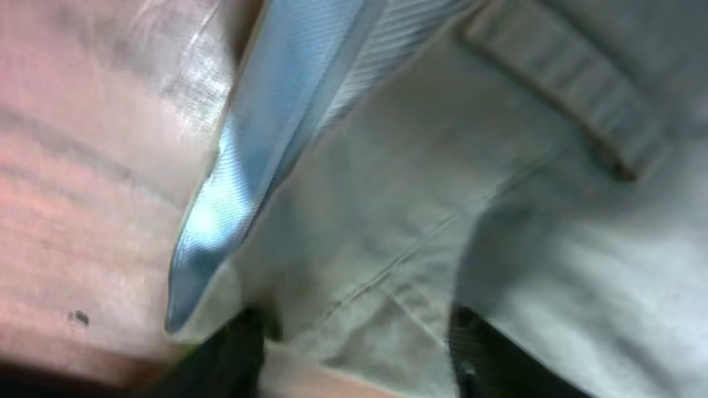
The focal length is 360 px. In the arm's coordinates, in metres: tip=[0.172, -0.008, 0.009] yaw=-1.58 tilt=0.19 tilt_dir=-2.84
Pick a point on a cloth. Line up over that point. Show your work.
Cloth: at (498, 194)
Going straight down, the gripper lands at: (349, 283)
Error right in the picture ≈ 0.037 m
Error up in the picture ≈ 0.031 m
Picture right, in the arm's axes = (cos(yaw), sin(yaw)) = (cos(-1.58), sin(-1.58)) = (-0.009, -1.000)
Picture up, in the arm's axes = (-sin(yaw), cos(yaw)) = (1.000, -0.009)
Move = error right × picture right + error up × picture up = 0.037 × (-0.009, -1.000) + 0.031 × (1.000, -0.009) = (0.031, -0.037) m
New position = tip + move = (0.172, -0.008) + (0.031, -0.037) = (0.203, -0.045) m
Distance to move = √(0.031² + (-0.037)²) = 0.048 m
Lined up before moving (within 0.02 m)? 0.048 ≥ 0.02, so no
